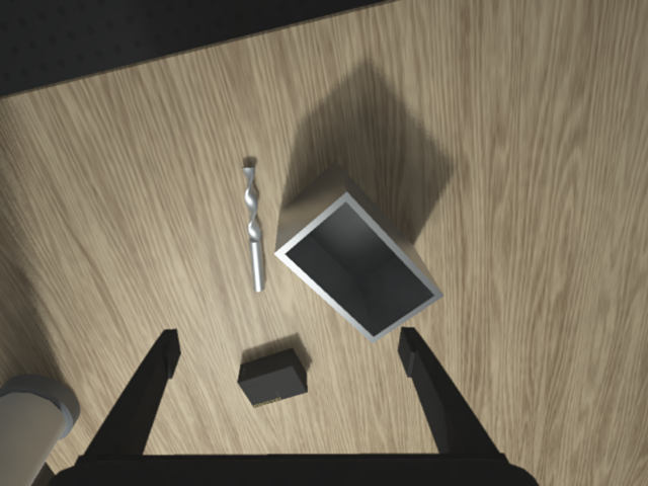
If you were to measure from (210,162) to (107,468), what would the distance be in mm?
247

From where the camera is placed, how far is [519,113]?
0.308m

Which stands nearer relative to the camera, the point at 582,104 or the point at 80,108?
the point at 80,108

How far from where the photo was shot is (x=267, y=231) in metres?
0.336

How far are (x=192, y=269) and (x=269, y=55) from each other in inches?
7.70

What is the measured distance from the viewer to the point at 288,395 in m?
0.388

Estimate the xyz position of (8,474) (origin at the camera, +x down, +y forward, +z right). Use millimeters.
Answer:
(209, 317, -285)

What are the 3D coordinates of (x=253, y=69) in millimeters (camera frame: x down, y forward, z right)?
(-128, 279, -53)

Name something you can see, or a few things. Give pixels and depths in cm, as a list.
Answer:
- bin (353, 255): 34.9 cm
- box (272, 378): 37.7 cm

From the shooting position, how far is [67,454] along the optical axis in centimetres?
45.1

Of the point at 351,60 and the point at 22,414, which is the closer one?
the point at 351,60

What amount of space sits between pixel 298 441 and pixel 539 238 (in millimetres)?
342

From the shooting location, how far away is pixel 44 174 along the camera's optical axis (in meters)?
0.299

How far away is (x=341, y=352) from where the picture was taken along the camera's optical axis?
0.402m

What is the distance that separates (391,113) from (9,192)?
326 mm

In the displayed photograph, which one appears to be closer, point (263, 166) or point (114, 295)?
point (263, 166)

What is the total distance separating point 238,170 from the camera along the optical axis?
0.311 meters

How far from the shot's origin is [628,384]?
17.41 inches
